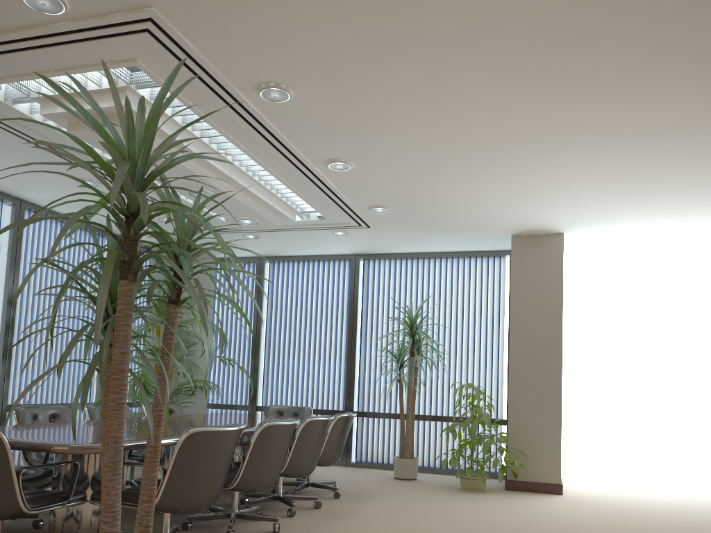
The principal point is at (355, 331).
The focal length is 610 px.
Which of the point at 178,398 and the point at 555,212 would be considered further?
the point at 178,398

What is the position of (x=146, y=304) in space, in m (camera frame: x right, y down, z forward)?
(-3.13, -0.41, 9.15)

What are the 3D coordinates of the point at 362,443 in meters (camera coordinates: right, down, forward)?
(0.10, 1.59, 8.75)

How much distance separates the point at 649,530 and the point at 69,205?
6779mm

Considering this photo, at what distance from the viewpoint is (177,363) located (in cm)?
204

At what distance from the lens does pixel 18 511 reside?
133 inches

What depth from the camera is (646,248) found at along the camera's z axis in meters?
7.80

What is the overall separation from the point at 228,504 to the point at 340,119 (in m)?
3.53

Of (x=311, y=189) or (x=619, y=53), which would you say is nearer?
(x=619, y=53)

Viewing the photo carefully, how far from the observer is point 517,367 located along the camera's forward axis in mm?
7250

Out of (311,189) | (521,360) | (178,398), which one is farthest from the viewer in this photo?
(178,398)

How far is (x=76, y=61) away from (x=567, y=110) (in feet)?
10.3

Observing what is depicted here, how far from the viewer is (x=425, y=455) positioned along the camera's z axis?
8.43m

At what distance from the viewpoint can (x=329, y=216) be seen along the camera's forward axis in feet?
22.8

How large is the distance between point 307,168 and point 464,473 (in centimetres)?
404

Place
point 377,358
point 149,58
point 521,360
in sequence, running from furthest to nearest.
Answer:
point 377,358, point 521,360, point 149,58

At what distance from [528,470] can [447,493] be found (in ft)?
3.54

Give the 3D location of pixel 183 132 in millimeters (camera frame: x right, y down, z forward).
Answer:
(-1327, -1540, 4726)

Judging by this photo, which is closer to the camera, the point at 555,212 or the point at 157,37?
the point at 157,37

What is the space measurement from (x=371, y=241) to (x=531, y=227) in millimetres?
2074

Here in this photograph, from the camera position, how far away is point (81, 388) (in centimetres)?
193

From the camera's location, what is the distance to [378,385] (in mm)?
8694

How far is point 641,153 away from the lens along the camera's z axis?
4777 mm
